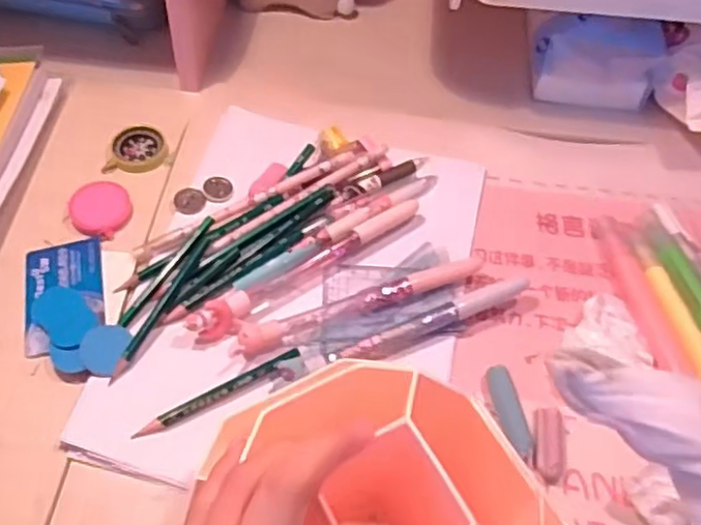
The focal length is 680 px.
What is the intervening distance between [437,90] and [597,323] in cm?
24.7

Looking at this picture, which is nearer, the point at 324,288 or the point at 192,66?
the point at 324,288

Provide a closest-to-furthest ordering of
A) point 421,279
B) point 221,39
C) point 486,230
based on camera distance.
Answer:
point 421,279 < point 486,230 < point 221,39

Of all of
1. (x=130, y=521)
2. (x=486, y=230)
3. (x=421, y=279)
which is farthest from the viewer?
(x=486, y=230)

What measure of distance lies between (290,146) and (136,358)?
0.713 ft

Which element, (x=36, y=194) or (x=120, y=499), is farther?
(x=36, y=194)

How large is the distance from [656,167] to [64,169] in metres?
0.466

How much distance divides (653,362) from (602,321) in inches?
1.49

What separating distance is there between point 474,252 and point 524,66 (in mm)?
208

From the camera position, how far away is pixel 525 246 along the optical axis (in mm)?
512

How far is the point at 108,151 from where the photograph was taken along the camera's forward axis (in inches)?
20.83

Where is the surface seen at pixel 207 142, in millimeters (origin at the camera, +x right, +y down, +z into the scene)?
(-119, -99, 546)

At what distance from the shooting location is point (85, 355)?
0.416m

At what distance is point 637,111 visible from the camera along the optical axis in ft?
1.960

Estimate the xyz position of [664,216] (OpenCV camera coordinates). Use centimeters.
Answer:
(21.7, -3.4, 52.0)

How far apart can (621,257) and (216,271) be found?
0.909ft

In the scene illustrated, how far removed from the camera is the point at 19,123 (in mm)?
499

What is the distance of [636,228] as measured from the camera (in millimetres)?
515

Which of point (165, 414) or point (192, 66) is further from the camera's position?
point (192, 66)

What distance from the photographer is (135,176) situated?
51.5 centimetres

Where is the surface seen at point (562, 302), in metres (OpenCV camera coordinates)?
(0.138, 0.026, 0.484)

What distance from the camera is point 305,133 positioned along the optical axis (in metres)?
0.562

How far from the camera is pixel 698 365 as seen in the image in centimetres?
44.9
